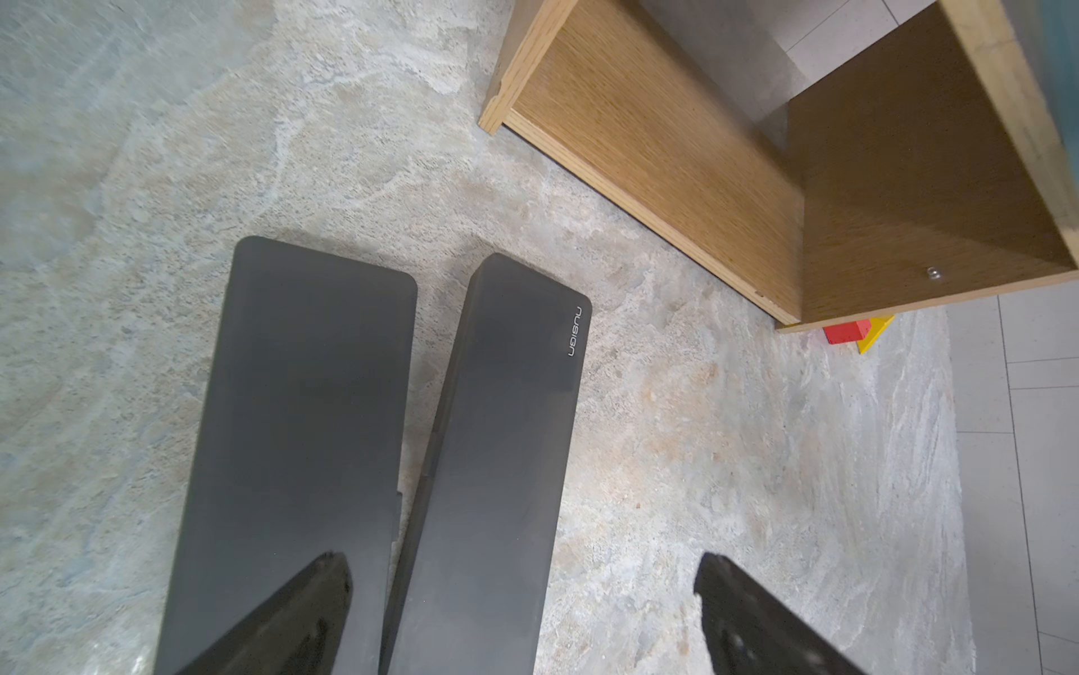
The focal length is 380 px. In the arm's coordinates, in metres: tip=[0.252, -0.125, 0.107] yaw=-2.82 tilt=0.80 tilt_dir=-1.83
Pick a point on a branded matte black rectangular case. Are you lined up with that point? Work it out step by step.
Branded matte black rectangular case: pixel (298, 453)
Going straight down, the gripper lands at: (436, 508)
Error right in the image ≈ -0.053 m
Error up in the image ≈ 0.024 m
Image right, in the arm's axes = (cos(yaw), sin(yaw)) = (cos(-2.82), sin(-2.82)) = (-0.949, -0.316)
Image up, in the arm's axes = (-sin(yaw), cos(yaw)) = (0.316, -0.949)
Move = error right × image right + error up × image up = -0.053 × (-0.949, -0.316) + 0.024 × (0.316, -0.949) = (0.058, -0.006) m
Target = tip + move = (0.252, -0.125) + (0.058, -0.006) = (0.310, -0.131) m
Length of the move = √(0.058² + (-0.006)²) = 0.058 m
Lined up (within 0.02 m)? 0.058 ≥ 0.02, so no
